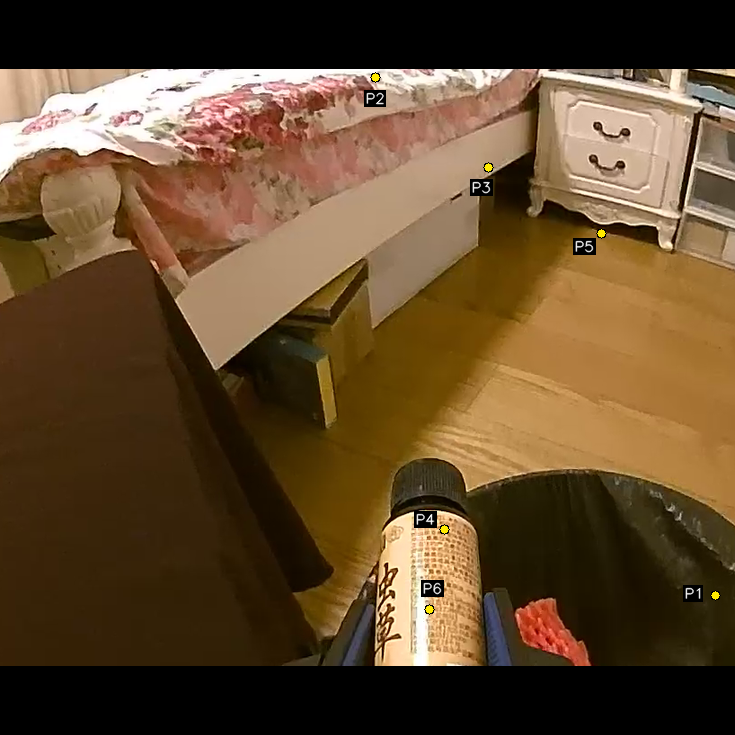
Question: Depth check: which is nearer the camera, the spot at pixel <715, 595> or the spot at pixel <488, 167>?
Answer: spot at pixel <715, 595>

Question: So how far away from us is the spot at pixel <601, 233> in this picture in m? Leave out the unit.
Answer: 1.744

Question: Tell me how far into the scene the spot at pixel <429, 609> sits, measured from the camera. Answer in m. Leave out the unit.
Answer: 0.099

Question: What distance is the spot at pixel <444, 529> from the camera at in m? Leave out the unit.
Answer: 0.116

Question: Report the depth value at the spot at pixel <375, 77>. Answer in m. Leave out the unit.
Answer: 0.943

